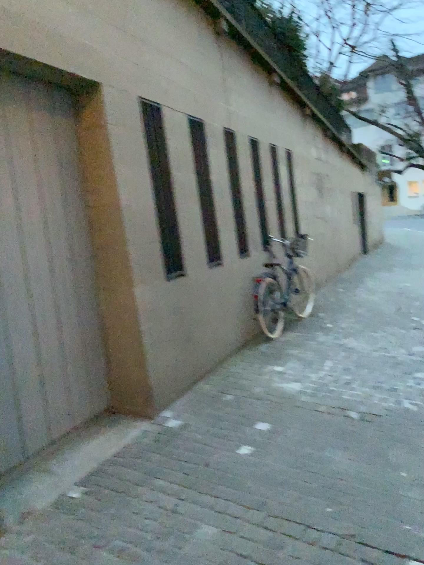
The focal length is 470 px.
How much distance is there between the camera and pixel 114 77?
133 inches

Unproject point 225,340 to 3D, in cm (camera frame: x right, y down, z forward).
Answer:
(15, 66, 485)

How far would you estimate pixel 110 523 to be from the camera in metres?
2.19

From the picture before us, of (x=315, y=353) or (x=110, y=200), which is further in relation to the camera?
(x=315, y=353)

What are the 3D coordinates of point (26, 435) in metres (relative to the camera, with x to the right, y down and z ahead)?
(-1.12, 0.96, 2.85)

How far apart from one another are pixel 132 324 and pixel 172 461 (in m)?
1.03

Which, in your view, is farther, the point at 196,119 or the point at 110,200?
the point at 196,119

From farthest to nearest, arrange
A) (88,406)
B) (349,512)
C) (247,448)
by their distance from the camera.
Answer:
(88,406), (247,448), (349,512)

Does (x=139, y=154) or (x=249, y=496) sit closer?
(x=249, y=496)

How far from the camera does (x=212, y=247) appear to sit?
4.84 metres

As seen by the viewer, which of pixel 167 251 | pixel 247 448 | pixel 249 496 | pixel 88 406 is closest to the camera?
pixel 249 496

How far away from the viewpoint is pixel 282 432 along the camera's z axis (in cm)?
295

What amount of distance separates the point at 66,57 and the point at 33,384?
2046 mm

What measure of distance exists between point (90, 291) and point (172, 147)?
5.03ft

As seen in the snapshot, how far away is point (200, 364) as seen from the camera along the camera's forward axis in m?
4.34

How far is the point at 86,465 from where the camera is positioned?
2719mm

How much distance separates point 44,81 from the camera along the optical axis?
9.98ft

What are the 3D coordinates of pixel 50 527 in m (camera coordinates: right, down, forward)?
(-0.75, 1.17, 2.19)

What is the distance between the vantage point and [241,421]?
10.4 ft

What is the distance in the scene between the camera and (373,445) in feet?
8.92

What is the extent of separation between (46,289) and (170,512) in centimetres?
156

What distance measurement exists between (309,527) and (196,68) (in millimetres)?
4187

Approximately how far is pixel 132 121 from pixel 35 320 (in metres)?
1.66
